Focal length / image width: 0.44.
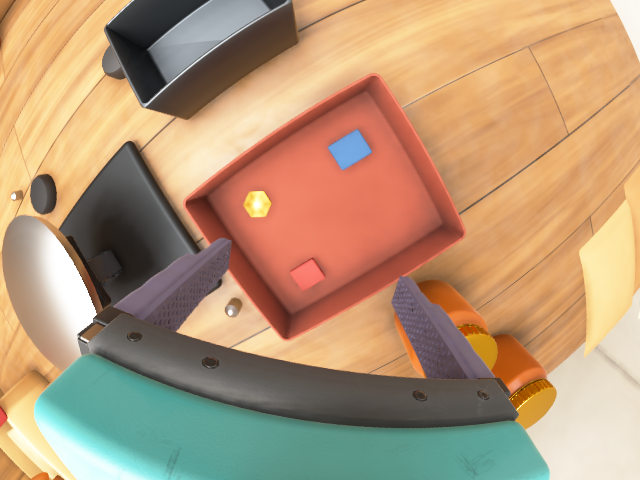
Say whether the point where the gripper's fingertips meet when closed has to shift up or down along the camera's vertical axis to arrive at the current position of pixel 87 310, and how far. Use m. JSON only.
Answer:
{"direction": "down", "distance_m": 0.035}

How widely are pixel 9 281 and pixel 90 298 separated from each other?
0.157 meters

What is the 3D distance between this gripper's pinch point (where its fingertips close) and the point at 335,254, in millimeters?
110

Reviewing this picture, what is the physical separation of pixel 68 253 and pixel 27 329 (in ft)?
0.534

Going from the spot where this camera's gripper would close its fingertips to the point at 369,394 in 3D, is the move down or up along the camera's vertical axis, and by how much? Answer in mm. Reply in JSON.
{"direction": "down", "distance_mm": 16}

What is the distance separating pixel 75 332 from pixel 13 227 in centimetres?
12.6

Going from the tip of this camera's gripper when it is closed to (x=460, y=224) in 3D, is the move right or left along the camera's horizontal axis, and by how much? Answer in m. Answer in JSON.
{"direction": "right", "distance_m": 0.142}

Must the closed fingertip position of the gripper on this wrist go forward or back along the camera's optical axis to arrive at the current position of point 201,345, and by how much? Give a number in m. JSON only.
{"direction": "back", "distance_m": 0.137}

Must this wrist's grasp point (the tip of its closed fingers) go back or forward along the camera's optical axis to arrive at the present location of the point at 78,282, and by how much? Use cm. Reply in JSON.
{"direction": "back", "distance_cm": 3.8}

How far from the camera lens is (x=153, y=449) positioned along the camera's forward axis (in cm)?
3.5

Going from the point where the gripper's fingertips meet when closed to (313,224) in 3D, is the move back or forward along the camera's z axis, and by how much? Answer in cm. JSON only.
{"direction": "forward", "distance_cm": 9.9}

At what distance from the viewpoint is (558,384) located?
41.79 inches

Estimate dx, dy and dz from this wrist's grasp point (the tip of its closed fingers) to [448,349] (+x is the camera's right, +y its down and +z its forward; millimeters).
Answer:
(65, 27, -91)

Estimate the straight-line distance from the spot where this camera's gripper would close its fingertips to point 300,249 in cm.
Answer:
10.9

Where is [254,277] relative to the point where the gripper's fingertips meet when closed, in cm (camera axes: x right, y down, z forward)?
(-6.8, 1.7, 9.6)

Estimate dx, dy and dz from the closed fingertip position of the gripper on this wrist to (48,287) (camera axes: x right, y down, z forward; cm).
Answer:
(-24.7, 1.9, -3.8)

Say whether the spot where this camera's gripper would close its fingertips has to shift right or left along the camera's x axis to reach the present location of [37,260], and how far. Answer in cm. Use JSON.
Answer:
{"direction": "left", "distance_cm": 25.6}

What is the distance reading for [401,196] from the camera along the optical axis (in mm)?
297

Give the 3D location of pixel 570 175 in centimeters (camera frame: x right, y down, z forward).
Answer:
(37.0, -9.5, 28.8)

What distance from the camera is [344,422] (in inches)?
2.22
